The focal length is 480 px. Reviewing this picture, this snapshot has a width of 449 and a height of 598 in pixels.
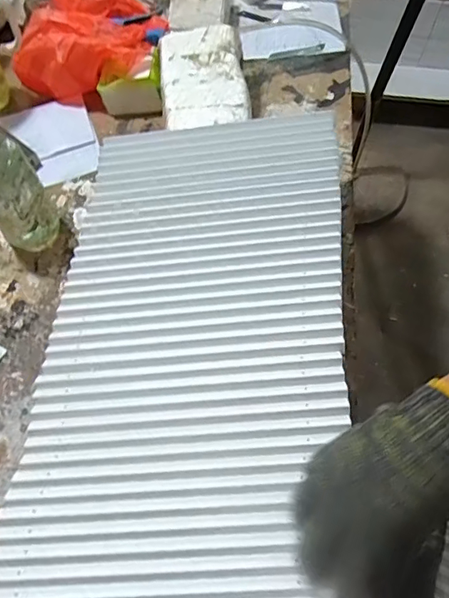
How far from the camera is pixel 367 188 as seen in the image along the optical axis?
1.642 m

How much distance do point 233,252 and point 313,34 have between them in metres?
0.550

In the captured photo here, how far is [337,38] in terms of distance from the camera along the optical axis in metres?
0.826

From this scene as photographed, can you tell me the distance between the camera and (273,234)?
1.738 feet

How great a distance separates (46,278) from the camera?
2.178 feet

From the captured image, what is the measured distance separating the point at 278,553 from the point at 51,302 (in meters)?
0.437

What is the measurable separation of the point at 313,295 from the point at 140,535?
0.897 feet

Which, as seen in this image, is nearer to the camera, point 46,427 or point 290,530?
point 290,530

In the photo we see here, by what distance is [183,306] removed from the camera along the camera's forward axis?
19.56 inches

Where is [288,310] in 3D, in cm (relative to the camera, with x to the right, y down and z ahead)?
(6.4, 1.2, 47.9)

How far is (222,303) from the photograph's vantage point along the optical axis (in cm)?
49.3

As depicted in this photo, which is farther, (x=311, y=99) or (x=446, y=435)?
(x=311, y=99)

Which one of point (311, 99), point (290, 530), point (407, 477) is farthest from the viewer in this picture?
point (311, 99)

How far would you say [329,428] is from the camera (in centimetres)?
41.6

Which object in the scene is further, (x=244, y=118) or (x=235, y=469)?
(x=244, y=118)

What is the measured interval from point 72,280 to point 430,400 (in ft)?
1.247

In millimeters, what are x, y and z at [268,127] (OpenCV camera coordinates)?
(56, -216, 608)

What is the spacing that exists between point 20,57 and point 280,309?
69.3 cm

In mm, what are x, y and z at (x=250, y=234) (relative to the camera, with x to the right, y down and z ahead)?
(29, -72, 533)

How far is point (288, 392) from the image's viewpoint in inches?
17.19

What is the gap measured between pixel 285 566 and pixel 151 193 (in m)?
0.423

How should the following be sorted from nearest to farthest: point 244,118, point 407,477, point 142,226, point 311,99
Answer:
point 407,477
point 142,226
point 244,118
point 311,99

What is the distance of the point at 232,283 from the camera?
1.656 feet
